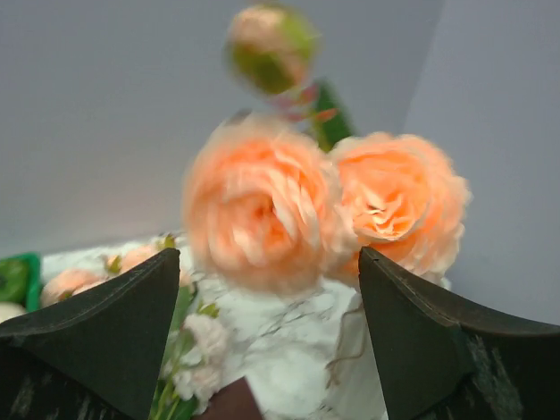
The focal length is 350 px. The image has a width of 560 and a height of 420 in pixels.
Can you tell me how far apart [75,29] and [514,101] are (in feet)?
1.72

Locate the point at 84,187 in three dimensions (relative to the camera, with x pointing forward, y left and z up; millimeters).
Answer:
(520, 291, 34)

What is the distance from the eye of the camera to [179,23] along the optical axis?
411mm

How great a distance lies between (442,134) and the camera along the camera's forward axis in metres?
0.55

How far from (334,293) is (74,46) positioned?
479mm

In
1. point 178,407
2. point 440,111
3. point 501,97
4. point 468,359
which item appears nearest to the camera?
point 468,359

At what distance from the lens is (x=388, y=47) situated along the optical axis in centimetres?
52.1

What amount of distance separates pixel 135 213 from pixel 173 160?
121 mm

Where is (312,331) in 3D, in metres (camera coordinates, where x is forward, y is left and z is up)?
(0.508, -0.047, -0.176)

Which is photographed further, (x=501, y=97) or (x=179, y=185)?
(x=179, y=185)

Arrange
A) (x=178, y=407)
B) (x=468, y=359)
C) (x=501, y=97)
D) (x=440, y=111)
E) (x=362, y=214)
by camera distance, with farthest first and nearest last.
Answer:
(x=440, y=111) → (x=501, y=97) → (x=178, y=407) → (x=362, y=214) → (x=468, y=359)

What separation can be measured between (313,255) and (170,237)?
474mm

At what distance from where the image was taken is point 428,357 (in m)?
0.08

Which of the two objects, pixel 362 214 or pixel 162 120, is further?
pixel 162 120

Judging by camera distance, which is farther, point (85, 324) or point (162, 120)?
point (162, 120)

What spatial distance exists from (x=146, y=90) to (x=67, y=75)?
88 millimetres

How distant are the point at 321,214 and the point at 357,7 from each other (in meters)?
0.42

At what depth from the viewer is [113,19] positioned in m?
0.39

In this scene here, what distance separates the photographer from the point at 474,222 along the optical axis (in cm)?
52.1

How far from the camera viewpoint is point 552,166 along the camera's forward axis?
0.40 m

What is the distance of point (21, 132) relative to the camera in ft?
1.44

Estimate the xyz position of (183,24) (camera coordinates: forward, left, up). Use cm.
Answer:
(41.3, 11.5, 22.0)

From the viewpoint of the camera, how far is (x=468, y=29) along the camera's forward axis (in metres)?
0.47
